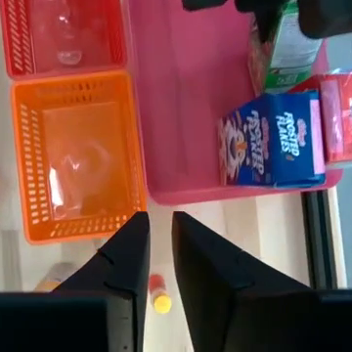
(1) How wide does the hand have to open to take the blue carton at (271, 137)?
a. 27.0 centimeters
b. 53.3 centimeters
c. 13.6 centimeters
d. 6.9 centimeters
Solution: d.
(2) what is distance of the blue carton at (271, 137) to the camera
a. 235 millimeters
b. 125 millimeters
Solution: a.
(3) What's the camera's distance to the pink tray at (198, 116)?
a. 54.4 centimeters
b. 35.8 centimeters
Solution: b.
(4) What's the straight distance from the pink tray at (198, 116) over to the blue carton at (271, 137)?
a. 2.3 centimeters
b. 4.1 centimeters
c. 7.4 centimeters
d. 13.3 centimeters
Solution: d.
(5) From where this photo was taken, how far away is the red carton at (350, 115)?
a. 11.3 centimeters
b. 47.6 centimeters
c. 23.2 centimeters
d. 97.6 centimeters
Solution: c.
